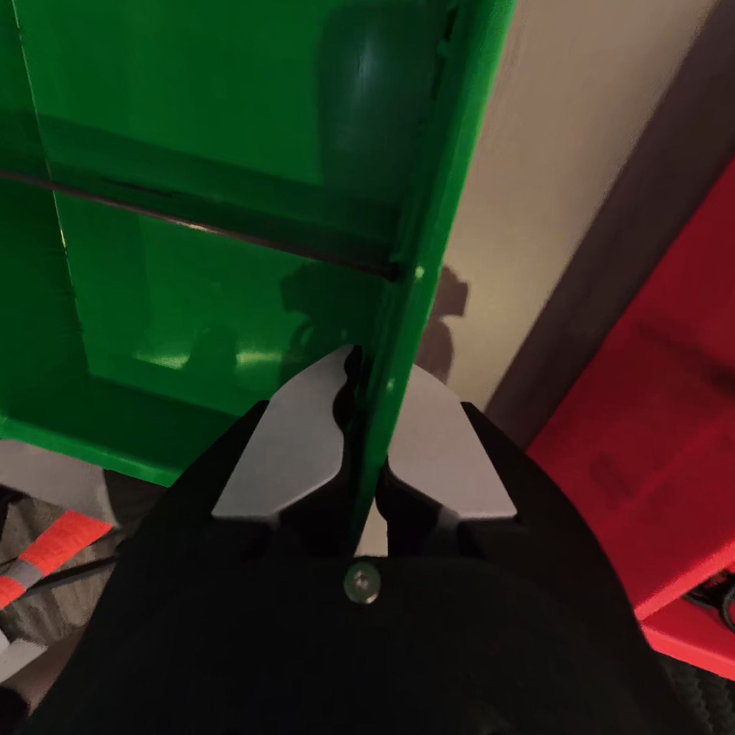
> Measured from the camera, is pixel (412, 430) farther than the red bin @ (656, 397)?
No.
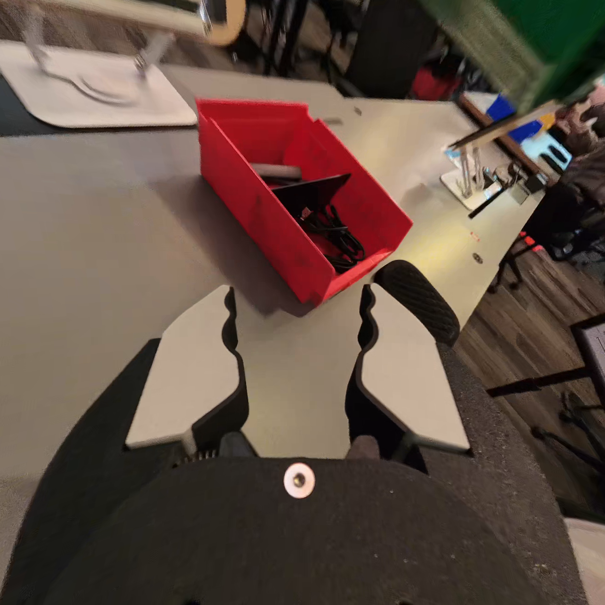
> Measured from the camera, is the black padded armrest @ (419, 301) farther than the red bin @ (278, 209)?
Yes.
